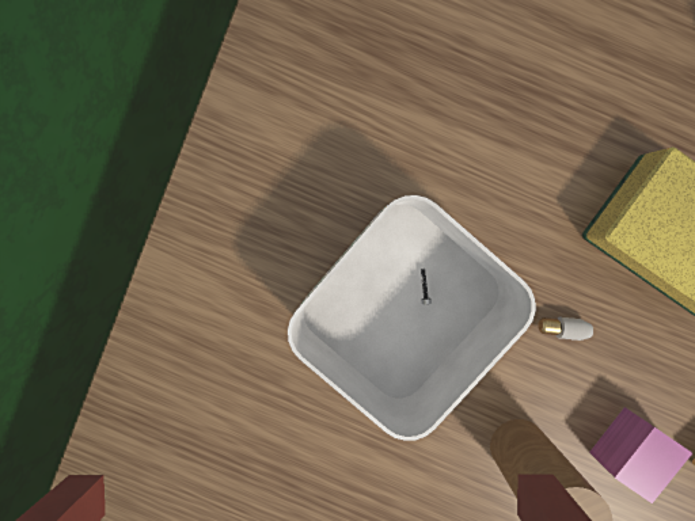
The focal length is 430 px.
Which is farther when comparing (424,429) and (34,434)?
(34,434)

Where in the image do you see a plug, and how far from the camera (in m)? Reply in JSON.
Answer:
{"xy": [566, 327], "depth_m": 0.310}

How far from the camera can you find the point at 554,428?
13.09 inches

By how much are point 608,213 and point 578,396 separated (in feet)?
0.466

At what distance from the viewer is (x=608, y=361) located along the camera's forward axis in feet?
1.074

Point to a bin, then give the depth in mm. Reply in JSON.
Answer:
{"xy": [403, 335], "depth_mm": 326}

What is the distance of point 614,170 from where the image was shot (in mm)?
316

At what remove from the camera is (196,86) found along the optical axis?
53.0 cm

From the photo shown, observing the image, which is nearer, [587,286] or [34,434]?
[587,286]

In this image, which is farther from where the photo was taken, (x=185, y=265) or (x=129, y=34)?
(x=129, y=34)

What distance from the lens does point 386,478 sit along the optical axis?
0.339m

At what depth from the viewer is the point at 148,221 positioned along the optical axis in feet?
1.825

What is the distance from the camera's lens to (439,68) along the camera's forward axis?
313 mm

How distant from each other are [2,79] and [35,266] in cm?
17.2

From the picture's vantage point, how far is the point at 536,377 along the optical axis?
12.98 inches

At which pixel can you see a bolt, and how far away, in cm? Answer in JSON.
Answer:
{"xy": [425, 289], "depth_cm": 31.8}

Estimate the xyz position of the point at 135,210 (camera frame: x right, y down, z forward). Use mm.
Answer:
(-255, -60, 512)

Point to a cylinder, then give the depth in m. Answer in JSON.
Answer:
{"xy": [540, 456], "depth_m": 0.280}

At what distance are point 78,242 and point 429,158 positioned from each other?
14.03 inches

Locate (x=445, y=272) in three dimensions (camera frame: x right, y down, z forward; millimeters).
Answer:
(74, 9, 322)

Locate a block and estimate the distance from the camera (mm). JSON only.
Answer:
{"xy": [640, 455], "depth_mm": 298}

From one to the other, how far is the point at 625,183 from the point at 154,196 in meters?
0.505

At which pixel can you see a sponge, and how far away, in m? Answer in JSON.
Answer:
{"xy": [653, 224], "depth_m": 0.286}
